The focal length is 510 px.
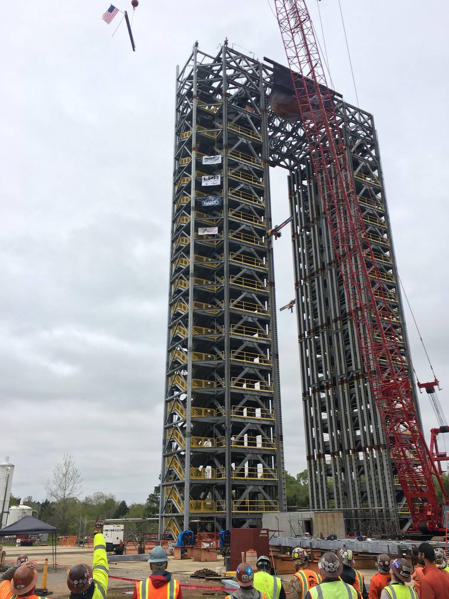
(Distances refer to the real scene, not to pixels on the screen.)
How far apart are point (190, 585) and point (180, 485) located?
77.9ft

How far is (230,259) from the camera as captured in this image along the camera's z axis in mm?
50969

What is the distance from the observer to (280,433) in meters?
47.4

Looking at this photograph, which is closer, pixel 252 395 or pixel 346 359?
pixel 252 395

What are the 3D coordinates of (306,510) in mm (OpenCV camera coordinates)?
(9859, 25400, 61781)

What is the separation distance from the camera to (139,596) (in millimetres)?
5777

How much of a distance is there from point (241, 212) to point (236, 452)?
79.8 ft

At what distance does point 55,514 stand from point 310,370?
45.3 meters

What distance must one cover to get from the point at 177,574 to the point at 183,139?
4582 cm

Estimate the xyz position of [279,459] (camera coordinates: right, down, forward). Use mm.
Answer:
(4913, 14373, 46062)

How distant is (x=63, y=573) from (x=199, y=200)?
1433 inches

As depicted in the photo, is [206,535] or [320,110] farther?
[320,110]

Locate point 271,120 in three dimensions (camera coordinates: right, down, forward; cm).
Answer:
(603, -2297, 6581)

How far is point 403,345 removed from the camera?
6166cm

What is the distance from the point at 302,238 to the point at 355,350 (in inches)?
800

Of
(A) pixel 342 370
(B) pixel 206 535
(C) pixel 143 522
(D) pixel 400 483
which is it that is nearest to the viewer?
(B) pixel 206 535

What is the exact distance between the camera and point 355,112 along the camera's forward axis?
71875 millimetres

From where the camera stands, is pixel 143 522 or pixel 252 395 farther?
pixel 143 522

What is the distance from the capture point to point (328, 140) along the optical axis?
60.5 m

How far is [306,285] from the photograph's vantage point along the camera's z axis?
7156cm

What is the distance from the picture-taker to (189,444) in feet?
144

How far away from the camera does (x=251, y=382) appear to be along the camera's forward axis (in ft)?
162

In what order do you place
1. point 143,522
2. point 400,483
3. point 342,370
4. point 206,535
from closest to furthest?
point 206,535 → point 400,483 → point 342,370 → point 143,522
